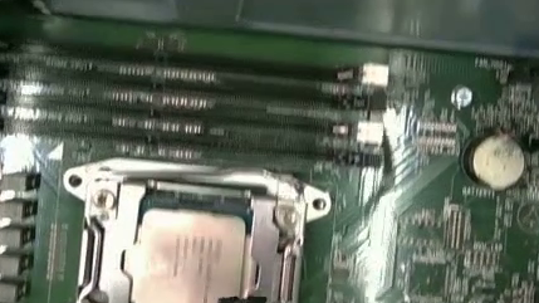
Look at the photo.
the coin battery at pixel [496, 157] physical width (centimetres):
2.2
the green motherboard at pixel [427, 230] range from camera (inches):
7.7
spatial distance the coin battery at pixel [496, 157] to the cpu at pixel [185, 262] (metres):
0.126
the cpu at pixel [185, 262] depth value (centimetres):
18.6
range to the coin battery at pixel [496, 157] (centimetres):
19.0
